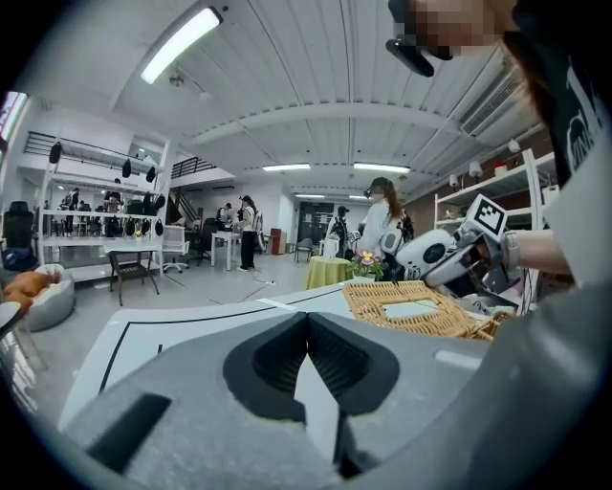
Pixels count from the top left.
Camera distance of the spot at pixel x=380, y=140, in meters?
2.373 m.
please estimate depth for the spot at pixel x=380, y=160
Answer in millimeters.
It's 3126 mm away.
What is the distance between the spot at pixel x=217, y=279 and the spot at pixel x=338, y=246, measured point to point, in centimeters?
Around 220.6 cm.
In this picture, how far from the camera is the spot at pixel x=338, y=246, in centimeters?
Close to 174.5 cm.
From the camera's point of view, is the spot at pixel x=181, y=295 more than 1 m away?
yes
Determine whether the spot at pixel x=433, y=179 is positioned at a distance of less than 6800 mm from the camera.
yes
